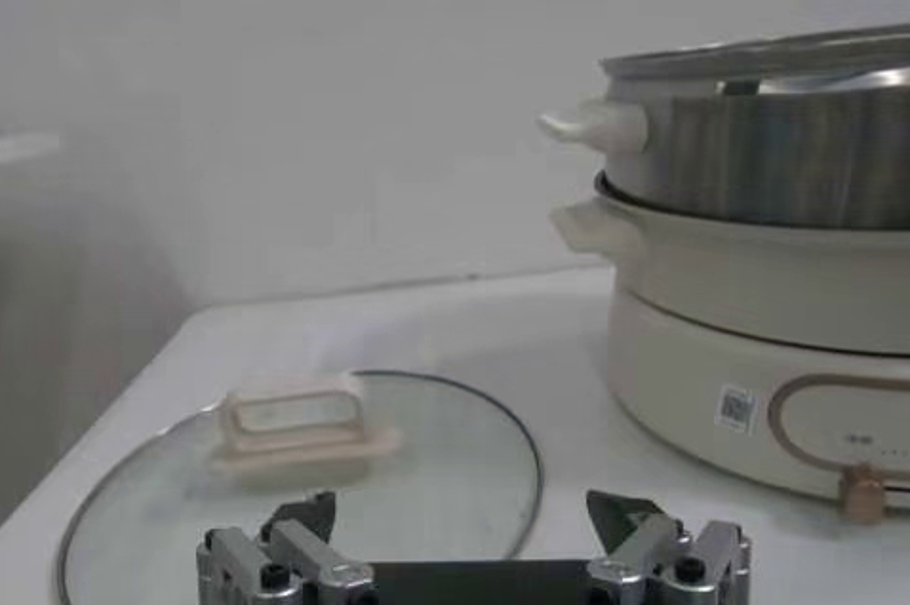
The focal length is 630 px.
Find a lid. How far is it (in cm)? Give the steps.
Location: (438, 484)
Edge pixels: (59, 583), (522, 424)
Size in the image = sqrt((522 - 59)**2 + (583 - 424)**2) = 490 px
Actual size ~ 28.3 cm
Depth = focal length * actual size / size in the image = 630 * 28.3 / 490 = 36.4 cm
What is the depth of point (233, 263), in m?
0.71
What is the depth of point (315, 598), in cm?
15.4
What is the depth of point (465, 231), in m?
0.69
